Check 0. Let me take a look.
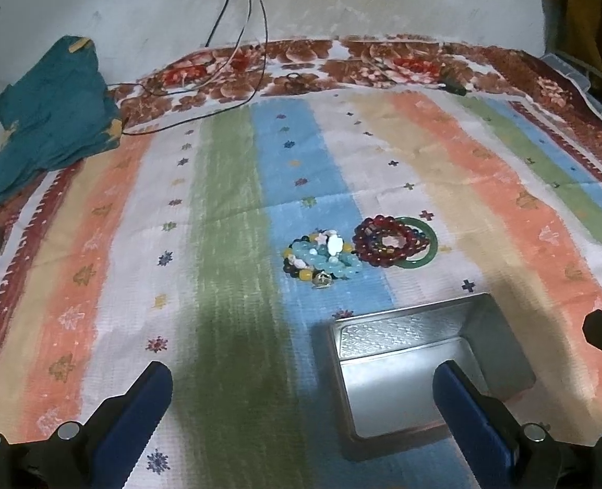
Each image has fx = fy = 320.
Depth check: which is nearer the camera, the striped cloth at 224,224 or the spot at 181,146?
the striped cloth at 224,224
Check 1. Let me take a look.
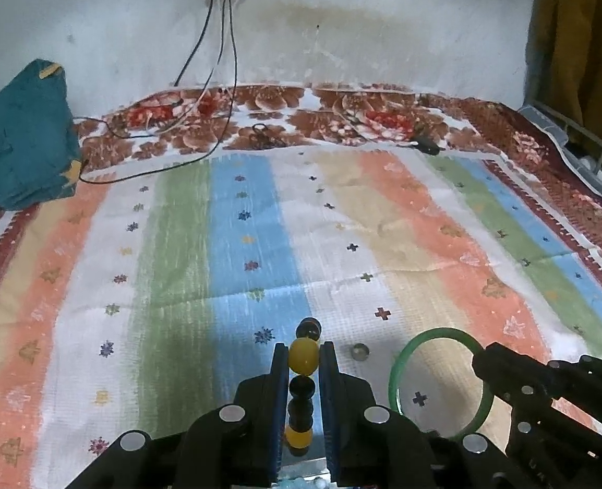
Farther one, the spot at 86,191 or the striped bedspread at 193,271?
the spot at 86,191
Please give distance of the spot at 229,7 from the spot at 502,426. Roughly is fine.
approx. 108 cm
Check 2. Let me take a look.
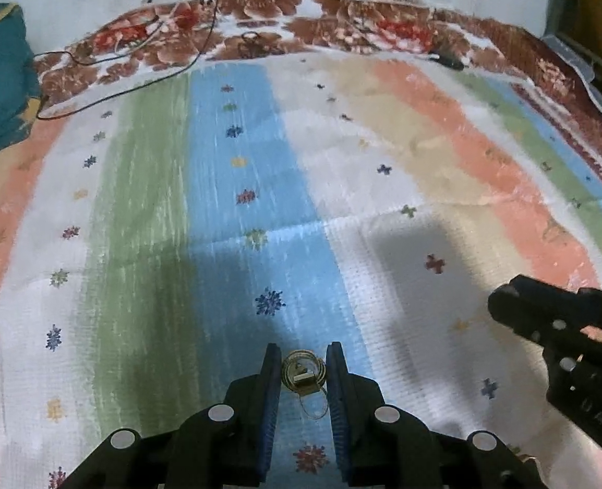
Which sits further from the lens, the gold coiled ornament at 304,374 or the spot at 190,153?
the spot at 190,153
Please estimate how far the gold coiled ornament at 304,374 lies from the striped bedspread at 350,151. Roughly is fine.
approx. 28 cm
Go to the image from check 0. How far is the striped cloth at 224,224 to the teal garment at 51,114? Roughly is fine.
approx. 67 cm
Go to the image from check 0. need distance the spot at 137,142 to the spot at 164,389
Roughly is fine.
approx. 66 cm
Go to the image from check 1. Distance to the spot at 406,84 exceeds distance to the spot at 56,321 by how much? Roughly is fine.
approx. 64 cm
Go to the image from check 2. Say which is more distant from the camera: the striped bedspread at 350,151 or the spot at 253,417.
the striped bedspread at 350,151
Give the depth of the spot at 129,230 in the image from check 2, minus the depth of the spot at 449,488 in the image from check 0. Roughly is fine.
10 cm
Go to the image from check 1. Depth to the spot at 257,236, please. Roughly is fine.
approx. 47 cm
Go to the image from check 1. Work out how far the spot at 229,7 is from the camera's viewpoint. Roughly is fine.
approx. 72 cm
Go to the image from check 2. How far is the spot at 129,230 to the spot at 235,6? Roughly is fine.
approx. 67 cm
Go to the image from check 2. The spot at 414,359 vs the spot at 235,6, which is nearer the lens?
the spot at 414,359
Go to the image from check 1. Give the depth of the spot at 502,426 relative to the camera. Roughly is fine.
approx. 25 cm
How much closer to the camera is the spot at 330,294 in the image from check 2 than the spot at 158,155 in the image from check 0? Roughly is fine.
31 cm
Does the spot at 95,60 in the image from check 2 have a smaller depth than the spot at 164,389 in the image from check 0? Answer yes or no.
no
